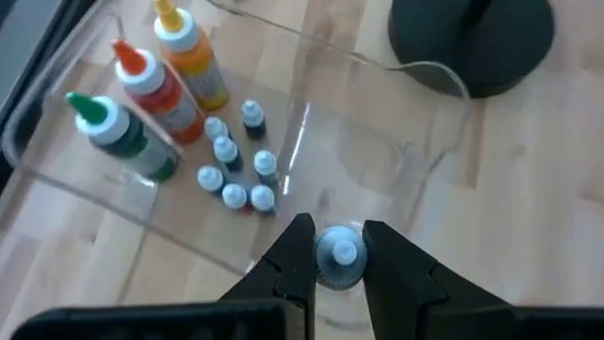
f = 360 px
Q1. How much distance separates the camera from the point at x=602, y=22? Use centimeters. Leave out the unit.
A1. 34.9

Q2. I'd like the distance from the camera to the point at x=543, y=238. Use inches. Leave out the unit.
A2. 11.4

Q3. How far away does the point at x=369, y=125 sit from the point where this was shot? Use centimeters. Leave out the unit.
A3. 32.5

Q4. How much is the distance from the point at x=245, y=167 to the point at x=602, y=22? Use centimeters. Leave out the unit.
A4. 38.5

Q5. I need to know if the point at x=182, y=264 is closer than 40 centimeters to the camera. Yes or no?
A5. yes

